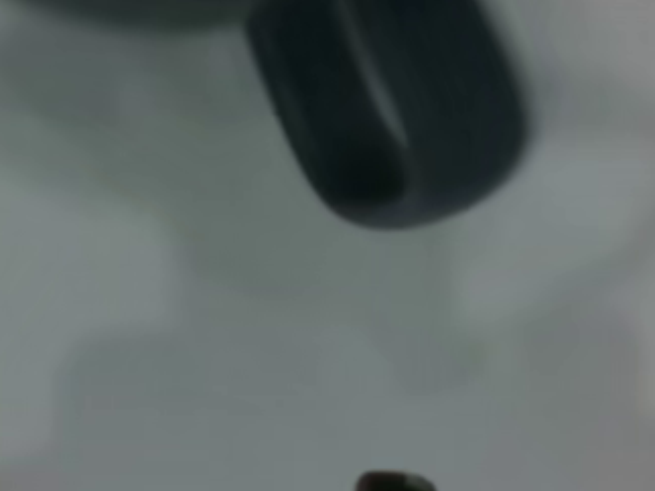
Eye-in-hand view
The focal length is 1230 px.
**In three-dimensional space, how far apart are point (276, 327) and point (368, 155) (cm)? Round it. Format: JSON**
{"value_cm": 4}

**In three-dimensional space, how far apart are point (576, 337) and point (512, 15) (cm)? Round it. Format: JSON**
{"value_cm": 6}

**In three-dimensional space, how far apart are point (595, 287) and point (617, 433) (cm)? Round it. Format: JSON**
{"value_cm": 3}

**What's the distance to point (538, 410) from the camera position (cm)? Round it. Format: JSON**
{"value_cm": 24}

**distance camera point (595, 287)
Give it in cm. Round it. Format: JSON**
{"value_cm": 24}

